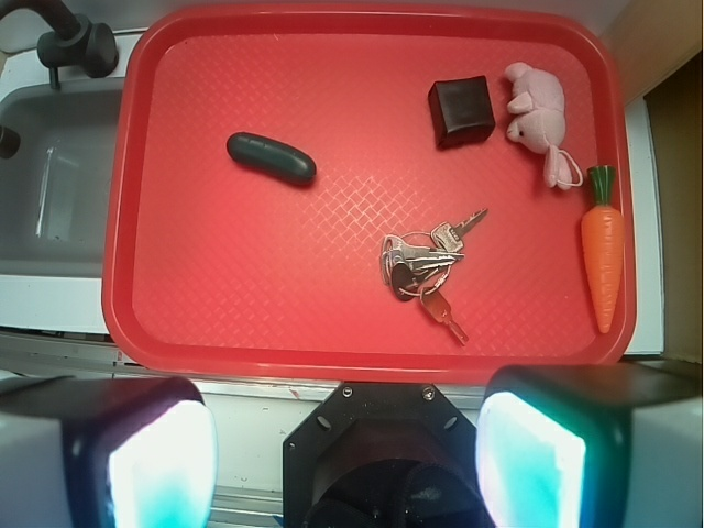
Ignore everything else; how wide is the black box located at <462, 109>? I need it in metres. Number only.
0.046
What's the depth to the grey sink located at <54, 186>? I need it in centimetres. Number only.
31.9
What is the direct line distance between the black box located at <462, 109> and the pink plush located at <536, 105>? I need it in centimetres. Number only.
5.6
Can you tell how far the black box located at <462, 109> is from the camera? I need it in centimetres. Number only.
27.4
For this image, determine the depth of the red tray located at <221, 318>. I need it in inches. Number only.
11.3
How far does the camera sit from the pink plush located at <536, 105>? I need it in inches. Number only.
10.5
